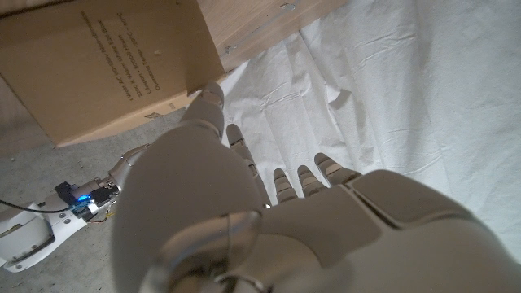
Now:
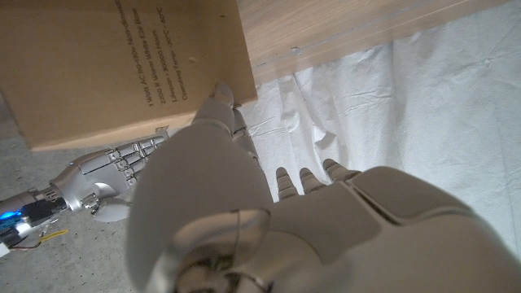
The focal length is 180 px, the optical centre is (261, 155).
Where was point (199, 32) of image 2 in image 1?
[159, 25]
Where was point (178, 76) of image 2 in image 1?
[148, 70]
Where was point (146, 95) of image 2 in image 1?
[125, 92]
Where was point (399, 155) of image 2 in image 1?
[424, 104]
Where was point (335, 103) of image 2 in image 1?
[348, 56]
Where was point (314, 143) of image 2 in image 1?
[328, 104]
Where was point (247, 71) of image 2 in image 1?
[212, 51]
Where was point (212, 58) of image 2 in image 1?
[175, 47]
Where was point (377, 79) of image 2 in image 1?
[397, 17]
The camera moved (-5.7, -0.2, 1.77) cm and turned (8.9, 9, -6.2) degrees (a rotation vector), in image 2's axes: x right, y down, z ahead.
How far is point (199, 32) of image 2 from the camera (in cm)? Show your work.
In image 1: (159, 25)
Lens distortion: small, but non-square pixels can throw off triangulation
Depth by eye ≈ 14.5 cm
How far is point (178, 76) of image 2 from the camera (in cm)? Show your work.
In image 1: (148, 70)
Lens distortion: small, but non-square pixels can throw off triangulation
Depth by eye ≈ 13.9 cm
